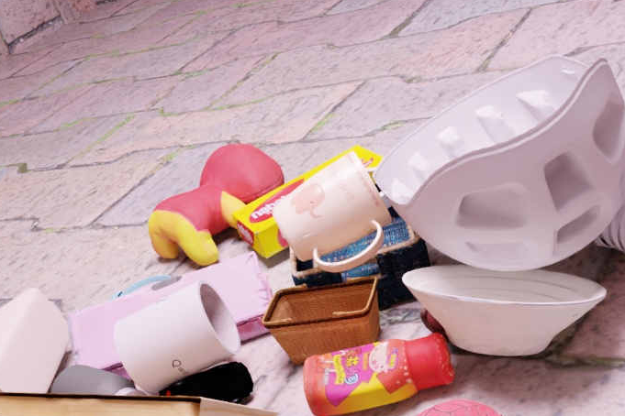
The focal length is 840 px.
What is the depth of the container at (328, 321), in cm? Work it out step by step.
Edges: (262, 322), (379, 307)
True span: about 11.9 cm
Span in pixels = sqrt((379 - 262)^2 + (322 - 307)^2) = 118 px
Depth = focal length * true span / span in pixels = 840 * 11.9 / 118 = 84.7 cm
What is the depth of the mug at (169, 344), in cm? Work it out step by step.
Edges: (123, 367), (233, 317)
True span: about 12.5 cm
Span in pixels = sqrt((233 - 123)^2 + (367 - 317)^2) = 121 px
Depth = focal length * true span / span in pixels = 840 * 12.5 / 121 = 86.8 cm
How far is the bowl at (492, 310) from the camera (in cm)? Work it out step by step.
Edges: (402, 282), (606, 294)
True span: about 18.3 cm
Span in pixels = sqrt((606 - 402)^2 + (294 - 282)^2) = 204 px
Depth = focal length * true span / span in pixels = 840 * 18.3 / 204 = 75.4 cm
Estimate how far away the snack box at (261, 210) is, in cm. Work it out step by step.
Edges: (242, 239), (382, 156)
True span: about 21.0 cm
Span in pixels = sqrt((382 - 242)^2 + (239 - 156)^2) = 163 px
Depth = focal length * true span / span in pixels = 840 * 21.0 / 163 = 108.2 cm
